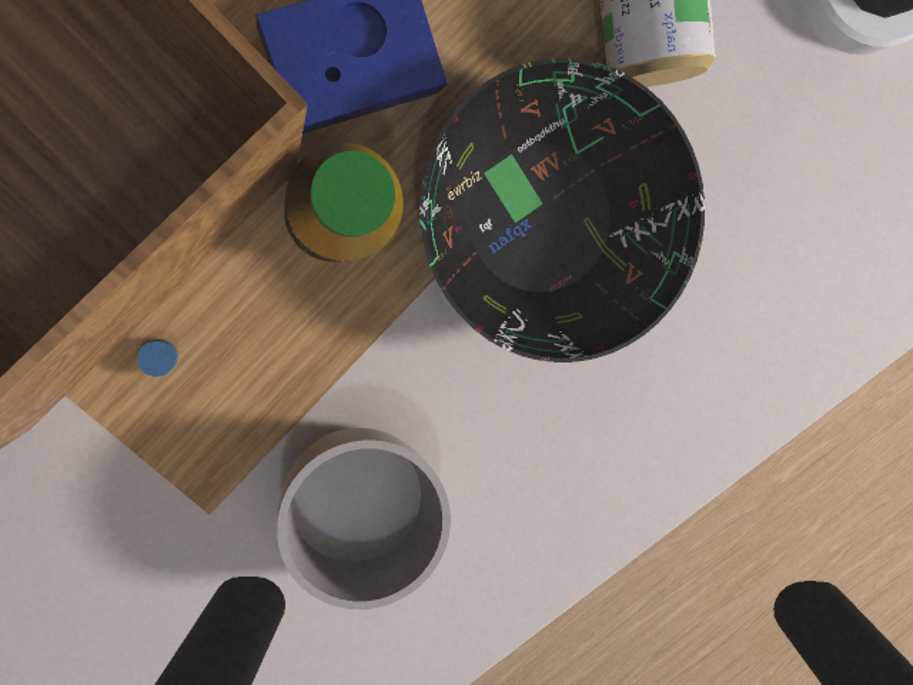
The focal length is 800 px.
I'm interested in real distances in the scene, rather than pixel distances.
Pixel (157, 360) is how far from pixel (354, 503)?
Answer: 12.1 cm.
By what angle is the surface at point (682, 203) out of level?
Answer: 59 degrees.
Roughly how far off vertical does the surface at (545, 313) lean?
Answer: 43 degrees.
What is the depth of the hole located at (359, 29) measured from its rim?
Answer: 0.5 cm.
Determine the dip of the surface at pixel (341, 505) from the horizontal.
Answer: 0 degrees.
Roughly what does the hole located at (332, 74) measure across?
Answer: 0.7 cm.
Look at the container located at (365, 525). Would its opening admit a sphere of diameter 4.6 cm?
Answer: Yep.
